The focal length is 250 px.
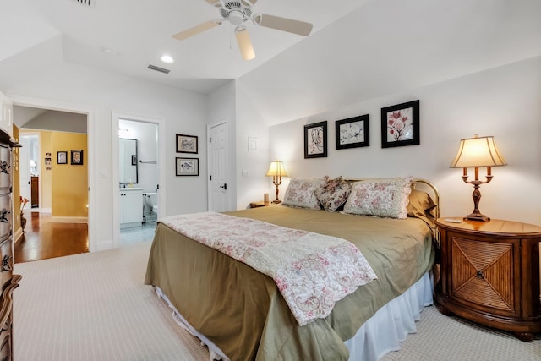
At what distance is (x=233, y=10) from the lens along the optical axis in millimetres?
1819

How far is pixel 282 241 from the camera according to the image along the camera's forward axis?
1.51 m

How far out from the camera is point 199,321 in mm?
1623

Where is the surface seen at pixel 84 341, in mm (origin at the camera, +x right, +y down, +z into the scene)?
(-1307, 1126, 1726)

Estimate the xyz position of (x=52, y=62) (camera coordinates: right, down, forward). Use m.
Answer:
(-2.87, -1.56, 3.25)

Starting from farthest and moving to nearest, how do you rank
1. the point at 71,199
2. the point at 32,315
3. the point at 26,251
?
the point at 71,199 → the point at 26,251 → the point at 32,315

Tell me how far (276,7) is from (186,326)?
9.33ft

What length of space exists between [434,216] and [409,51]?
1.70 meters

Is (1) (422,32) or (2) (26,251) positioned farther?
(2) (26,251)

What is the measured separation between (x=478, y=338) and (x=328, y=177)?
2115mm

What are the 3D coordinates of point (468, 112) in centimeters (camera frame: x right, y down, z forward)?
(191, -66, 237)

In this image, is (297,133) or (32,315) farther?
(297,133)

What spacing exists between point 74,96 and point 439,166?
4852 millimetres

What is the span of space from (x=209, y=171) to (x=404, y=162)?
11.1ft

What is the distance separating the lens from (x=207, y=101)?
488 centimetres

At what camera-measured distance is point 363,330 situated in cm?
142

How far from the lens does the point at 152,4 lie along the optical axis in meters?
2.30

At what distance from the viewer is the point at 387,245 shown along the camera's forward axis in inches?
65.9

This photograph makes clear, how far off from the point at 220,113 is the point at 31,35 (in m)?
2.51

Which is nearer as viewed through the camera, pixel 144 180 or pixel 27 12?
pixel 27 12

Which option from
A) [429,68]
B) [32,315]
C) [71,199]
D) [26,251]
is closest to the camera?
[32,315]

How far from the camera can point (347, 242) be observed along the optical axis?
1.49 metres

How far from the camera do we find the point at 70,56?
3.33 meters
